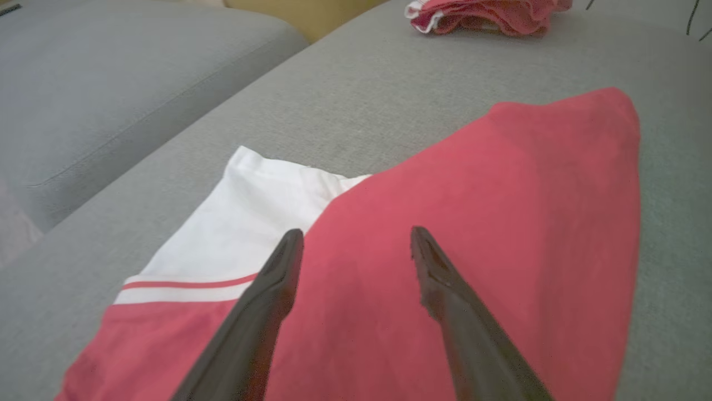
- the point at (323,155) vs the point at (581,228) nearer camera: point at (581,228)
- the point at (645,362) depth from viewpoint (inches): 4.7
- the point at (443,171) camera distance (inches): 5.9
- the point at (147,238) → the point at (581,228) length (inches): 10.1
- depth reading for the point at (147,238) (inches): 7.1
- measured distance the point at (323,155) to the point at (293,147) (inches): 1.1
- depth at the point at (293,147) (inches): 8.4
